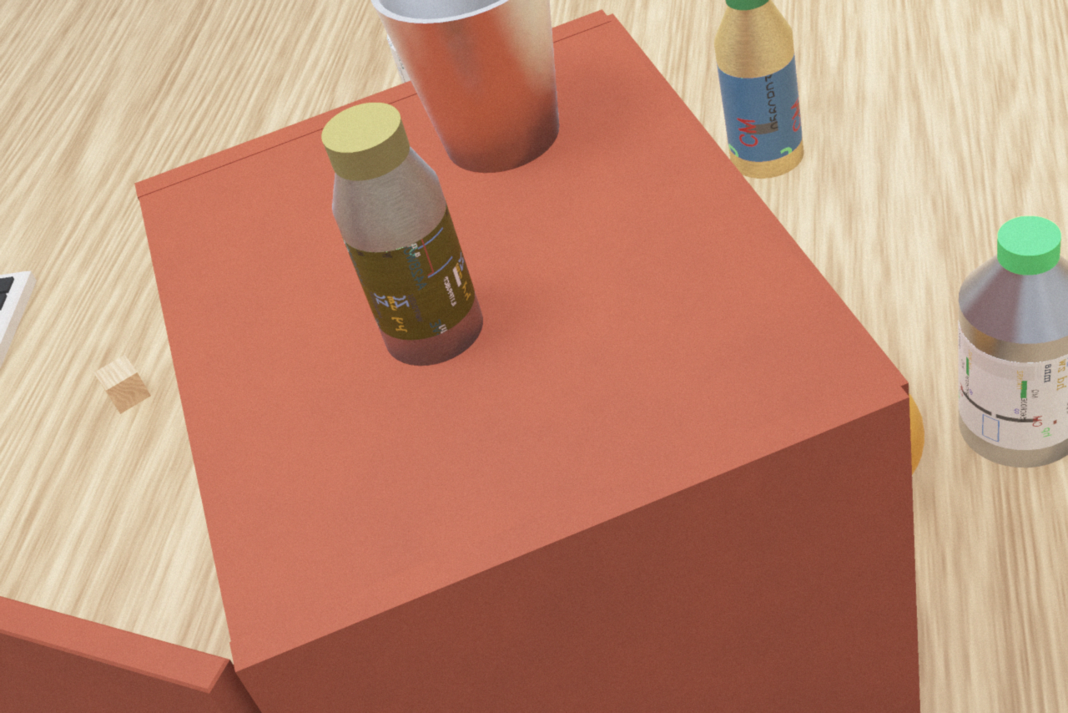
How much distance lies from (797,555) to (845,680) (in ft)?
0.33

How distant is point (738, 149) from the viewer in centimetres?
98.4

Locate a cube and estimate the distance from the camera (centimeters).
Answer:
(122, 384), 94.7 centimeters

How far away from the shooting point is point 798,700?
0.61m

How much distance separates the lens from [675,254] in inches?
23.17

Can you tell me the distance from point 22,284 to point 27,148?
8.49 inches

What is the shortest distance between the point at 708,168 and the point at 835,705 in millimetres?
245

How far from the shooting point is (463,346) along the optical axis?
1.877 feet

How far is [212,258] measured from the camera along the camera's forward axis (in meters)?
0.65

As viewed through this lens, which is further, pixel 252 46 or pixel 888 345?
pixel 252 46

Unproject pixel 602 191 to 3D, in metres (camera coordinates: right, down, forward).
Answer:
(0.031, -0.074, 0.628)

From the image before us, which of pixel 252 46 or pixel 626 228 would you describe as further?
pixel 252 46

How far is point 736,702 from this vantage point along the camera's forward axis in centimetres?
59.9

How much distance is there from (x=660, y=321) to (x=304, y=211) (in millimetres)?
197

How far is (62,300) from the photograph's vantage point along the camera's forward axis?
1064 millimetres

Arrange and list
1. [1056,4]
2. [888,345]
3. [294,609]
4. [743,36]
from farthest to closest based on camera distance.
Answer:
[1056,4], [743,36], [888,345], [294,609]

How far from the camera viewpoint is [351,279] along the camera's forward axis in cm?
62.2

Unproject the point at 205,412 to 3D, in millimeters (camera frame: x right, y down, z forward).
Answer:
(-136, 23, 581)
